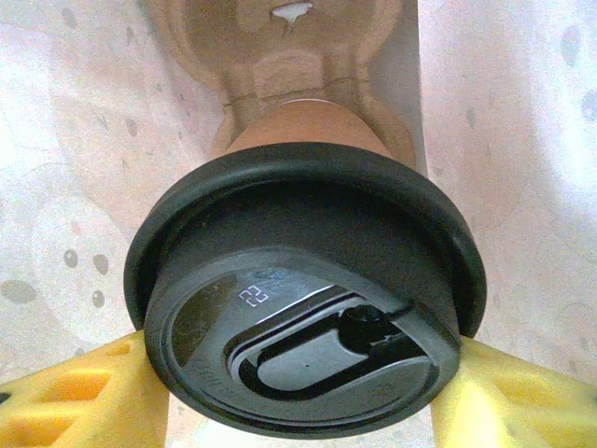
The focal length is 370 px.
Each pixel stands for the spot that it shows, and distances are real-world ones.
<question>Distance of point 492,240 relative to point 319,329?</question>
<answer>~0.188 m</answer>
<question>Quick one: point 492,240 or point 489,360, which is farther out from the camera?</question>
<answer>point 492,240</answer>
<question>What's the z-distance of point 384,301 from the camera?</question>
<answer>~0.070 m</answer>
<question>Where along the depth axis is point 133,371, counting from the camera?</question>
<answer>~0.073 m</answer>
